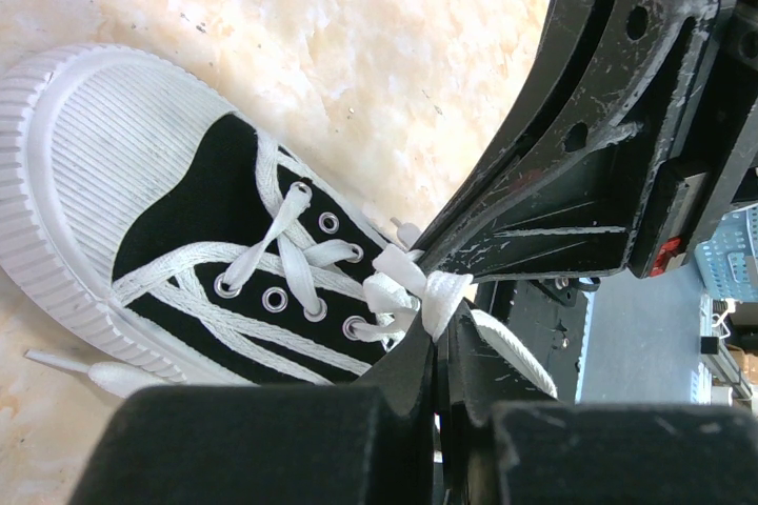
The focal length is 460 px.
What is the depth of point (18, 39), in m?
0.153
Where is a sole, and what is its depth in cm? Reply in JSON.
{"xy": [33, 253], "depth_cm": 12.7}
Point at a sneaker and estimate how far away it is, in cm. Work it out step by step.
Position in the image: (179, 241)
Endpoints: (92, 344), (260, 130)
Size in the image = √((260 - 92)² + (344 - 130)²) = 272 px
Real size ≈ 9.1 cm
Depth = focal length · real size / size in the image = 460 · 9.1 / 272 = 15.4 cm
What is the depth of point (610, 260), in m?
0.172
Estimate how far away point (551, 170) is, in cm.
13.8
